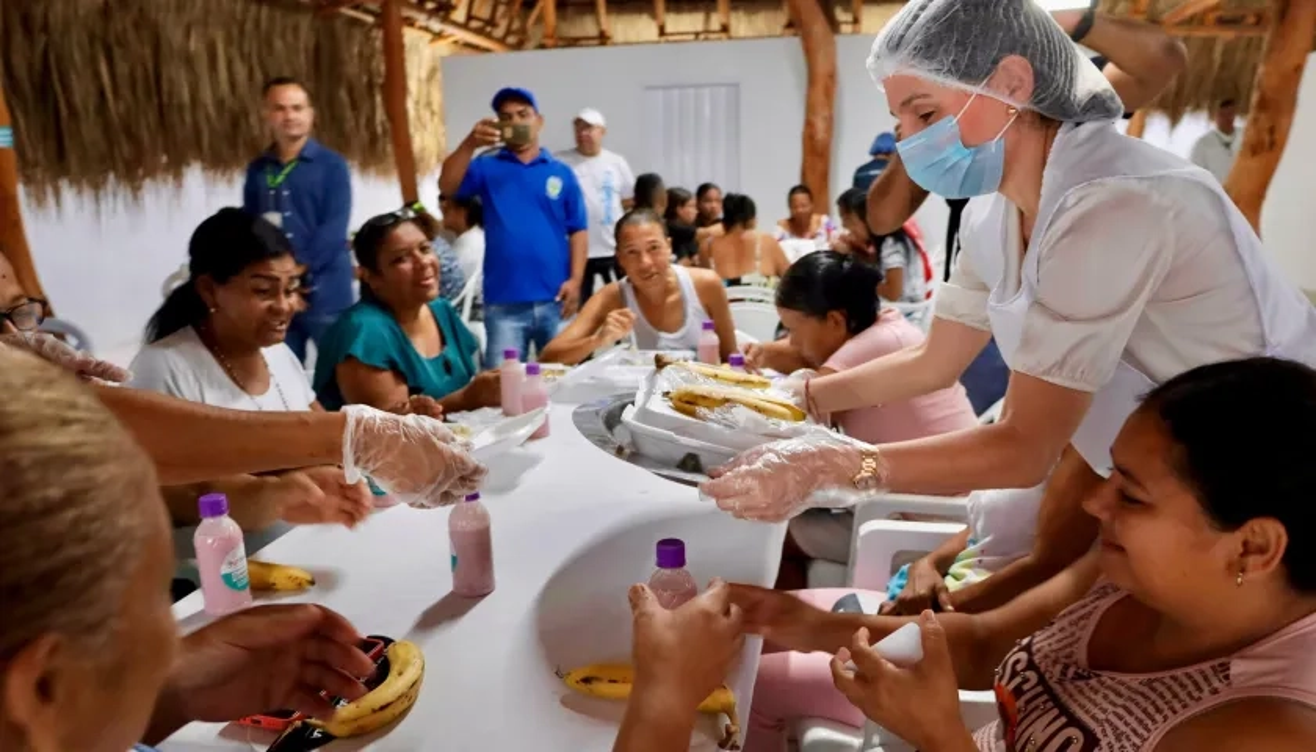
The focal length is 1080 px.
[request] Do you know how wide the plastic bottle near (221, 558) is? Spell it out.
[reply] five centimetres
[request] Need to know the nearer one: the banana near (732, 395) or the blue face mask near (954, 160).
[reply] the blue face mask
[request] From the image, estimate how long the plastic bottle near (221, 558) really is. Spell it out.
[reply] thirteen centimetres
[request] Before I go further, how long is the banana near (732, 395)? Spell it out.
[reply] twenty centimetres
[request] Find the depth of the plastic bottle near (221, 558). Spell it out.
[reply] one hundred twenty-one centimetres
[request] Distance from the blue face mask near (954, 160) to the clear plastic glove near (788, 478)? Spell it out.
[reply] forty-five centimetres
